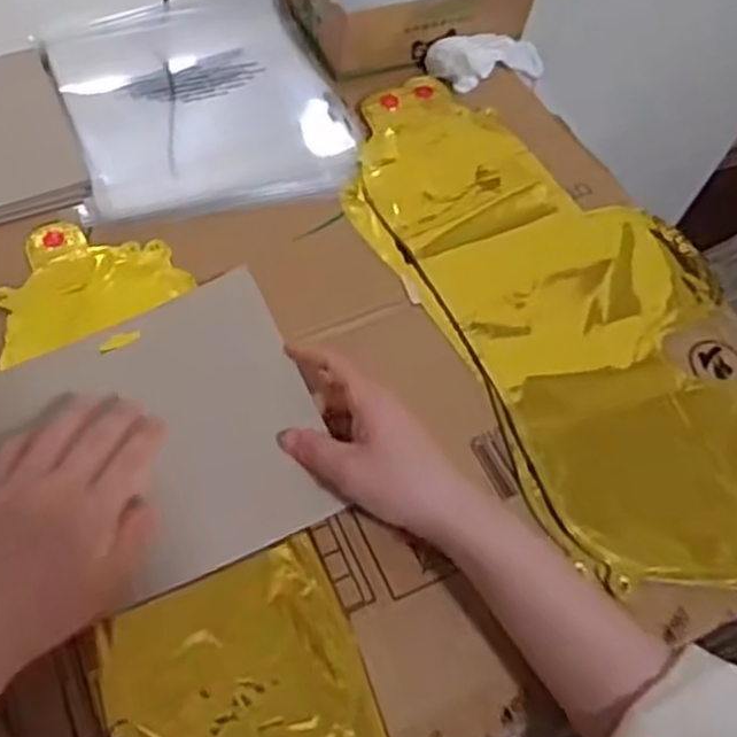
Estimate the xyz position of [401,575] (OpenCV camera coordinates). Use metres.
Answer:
(0.013, 0.112, 0.506)

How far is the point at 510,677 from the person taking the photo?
0.495m

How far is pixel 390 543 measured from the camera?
513mm

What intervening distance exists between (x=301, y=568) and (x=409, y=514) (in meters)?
0.072

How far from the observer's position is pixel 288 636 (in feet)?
1.560

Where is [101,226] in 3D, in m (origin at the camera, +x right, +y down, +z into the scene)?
(-0.197, -0.105, 0.581)

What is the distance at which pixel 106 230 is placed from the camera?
22.94 inches

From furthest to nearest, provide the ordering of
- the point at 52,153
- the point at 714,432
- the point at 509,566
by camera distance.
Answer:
the point at 52,153
the point at 714,432
the point at 509,566

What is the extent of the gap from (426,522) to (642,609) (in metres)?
0.143

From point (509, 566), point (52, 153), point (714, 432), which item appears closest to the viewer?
point (509, 566)

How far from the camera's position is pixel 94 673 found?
0.450 m

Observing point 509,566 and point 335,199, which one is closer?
point 509,566

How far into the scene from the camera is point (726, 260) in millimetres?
1014

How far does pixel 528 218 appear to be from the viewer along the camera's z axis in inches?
24.64

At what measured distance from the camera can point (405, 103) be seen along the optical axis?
66.2 centimetres

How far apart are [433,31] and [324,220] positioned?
0.201 m

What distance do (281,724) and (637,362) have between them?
0.317m

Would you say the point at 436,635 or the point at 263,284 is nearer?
the point at 436,635

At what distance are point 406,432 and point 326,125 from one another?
290 millimetres

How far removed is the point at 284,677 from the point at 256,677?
14 mm

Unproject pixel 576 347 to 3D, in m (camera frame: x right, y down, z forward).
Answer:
(0.133, -0.020, 0.587)

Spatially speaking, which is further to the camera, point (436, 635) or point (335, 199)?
point (335, 199)

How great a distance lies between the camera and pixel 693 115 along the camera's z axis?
1465mm
